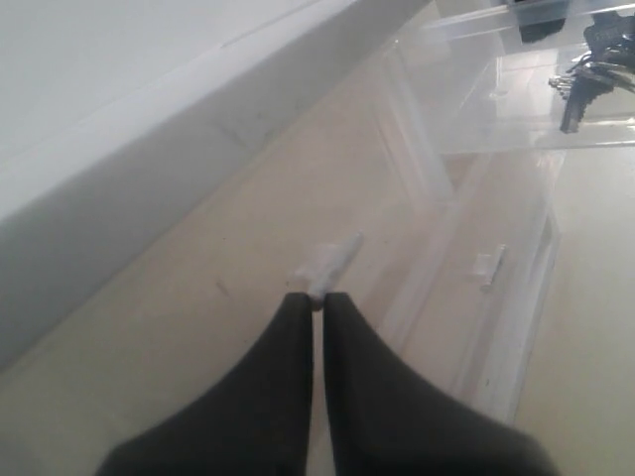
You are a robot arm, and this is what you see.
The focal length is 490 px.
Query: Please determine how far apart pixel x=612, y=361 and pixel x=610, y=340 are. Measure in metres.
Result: 0.016 m
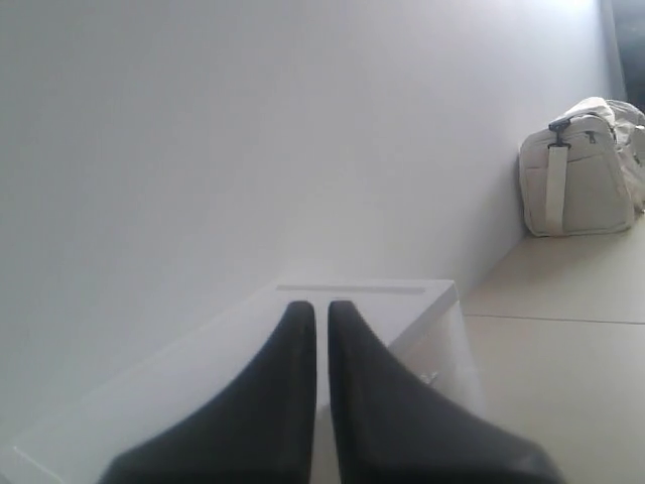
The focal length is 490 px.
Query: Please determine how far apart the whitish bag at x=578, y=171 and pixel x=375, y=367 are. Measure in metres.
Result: 1.251 m
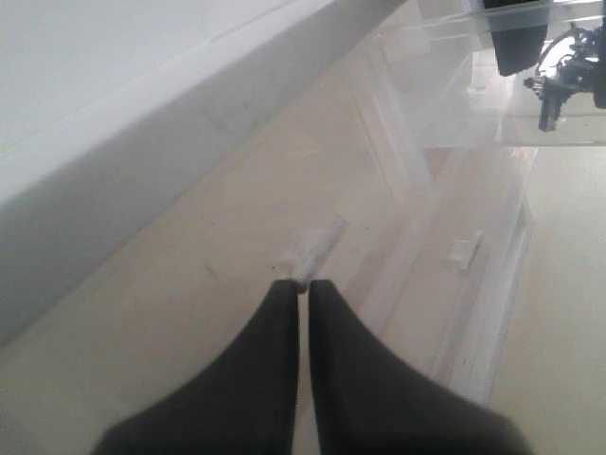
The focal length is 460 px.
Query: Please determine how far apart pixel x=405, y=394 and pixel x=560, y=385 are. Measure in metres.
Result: 0.262 m
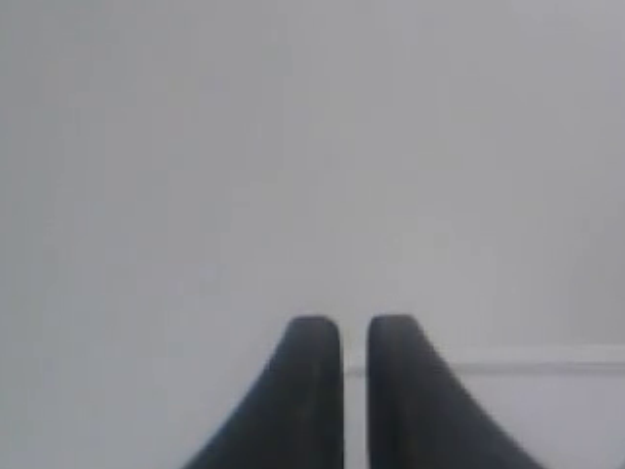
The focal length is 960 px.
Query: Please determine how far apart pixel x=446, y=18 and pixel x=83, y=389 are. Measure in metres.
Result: 0.389 m
